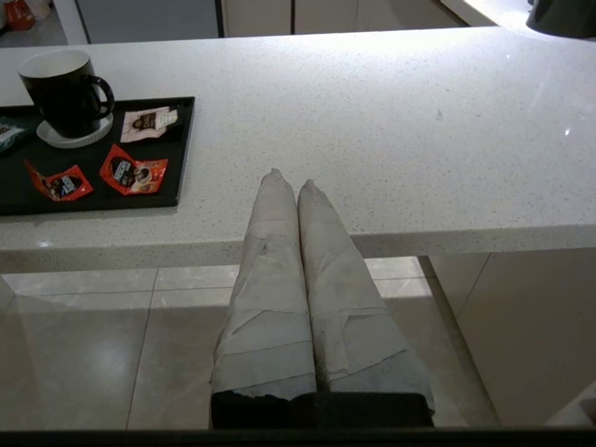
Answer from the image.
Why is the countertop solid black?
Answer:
The countertop isn't black; it's a pale, speckled white.
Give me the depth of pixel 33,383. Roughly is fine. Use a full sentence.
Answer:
Seen from the camera, pixel 33,383 lies at a depth of 1.19 m.
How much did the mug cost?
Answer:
The photo doesn't show what the mug cost, so I can't tell.
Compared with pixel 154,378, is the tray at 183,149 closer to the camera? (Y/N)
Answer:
Y.
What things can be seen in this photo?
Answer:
A mug, a saucer, a tray, small packets, a counter and gripper fingers.
